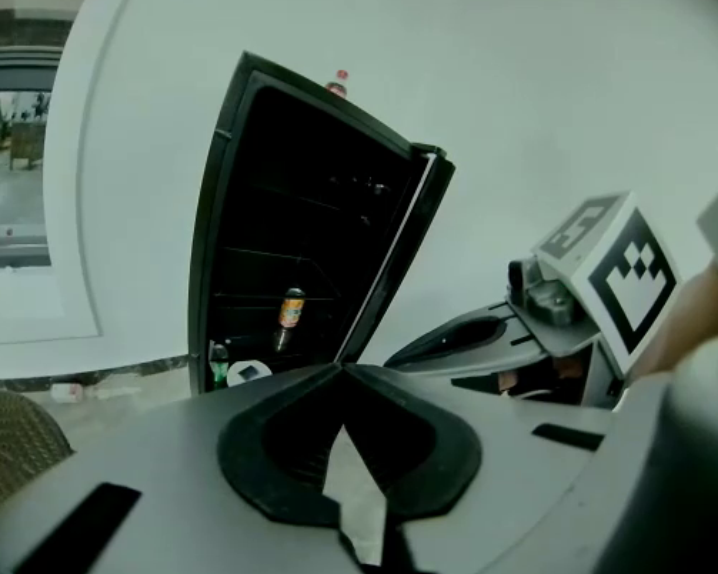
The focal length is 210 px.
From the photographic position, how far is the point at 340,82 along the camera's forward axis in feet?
1.35

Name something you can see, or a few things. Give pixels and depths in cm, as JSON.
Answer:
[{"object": "plate", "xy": [250, 371], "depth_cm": 63.9}]

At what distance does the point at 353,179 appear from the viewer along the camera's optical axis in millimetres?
444

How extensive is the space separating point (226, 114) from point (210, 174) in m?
0.08

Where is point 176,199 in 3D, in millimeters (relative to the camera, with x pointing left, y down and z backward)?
(459, -213, -405)

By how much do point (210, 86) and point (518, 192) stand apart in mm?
888

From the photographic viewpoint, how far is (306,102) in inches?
8.73

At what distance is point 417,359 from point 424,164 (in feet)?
1.24

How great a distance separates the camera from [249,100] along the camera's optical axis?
18.4cm

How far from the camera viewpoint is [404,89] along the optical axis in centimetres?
59.7

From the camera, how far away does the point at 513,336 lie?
0.12 meters

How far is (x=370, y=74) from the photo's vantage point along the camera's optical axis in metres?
0.49

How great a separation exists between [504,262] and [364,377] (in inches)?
28.13

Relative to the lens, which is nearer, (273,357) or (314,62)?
(314,62)

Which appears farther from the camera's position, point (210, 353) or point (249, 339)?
point (249, 339)

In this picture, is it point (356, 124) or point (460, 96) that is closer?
point (356, 124)

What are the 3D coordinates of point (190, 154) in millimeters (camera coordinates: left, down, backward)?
(399, -309, -366)

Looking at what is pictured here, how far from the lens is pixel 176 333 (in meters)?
0.63
